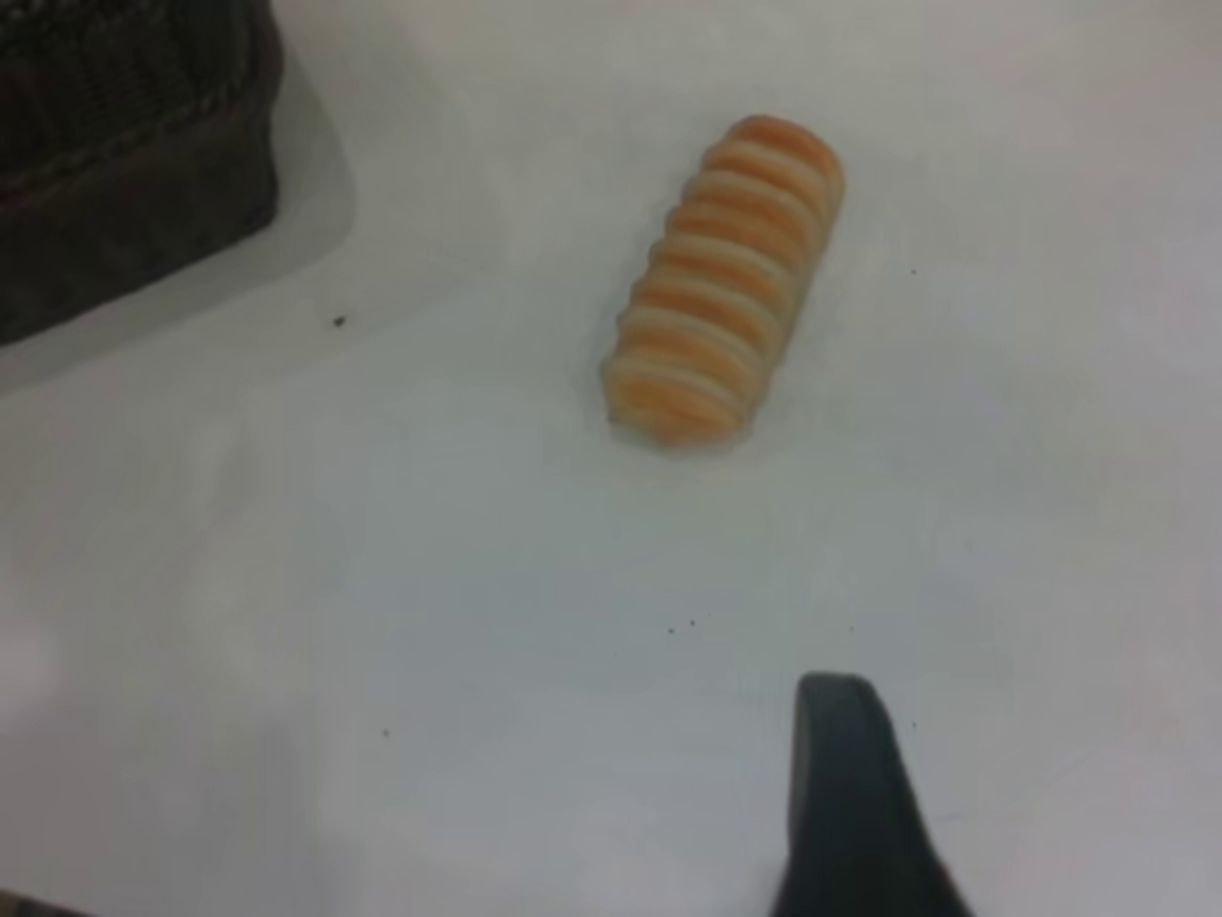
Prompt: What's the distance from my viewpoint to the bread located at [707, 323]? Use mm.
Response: ~434 millimetres

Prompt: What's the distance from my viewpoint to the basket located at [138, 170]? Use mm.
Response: ~424 millimetres

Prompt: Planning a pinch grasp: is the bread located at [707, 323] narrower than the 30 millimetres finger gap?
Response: nope

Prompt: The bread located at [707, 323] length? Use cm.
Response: ~13.9 centimetres

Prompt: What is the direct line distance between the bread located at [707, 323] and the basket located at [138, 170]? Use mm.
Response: ~214 millimetres

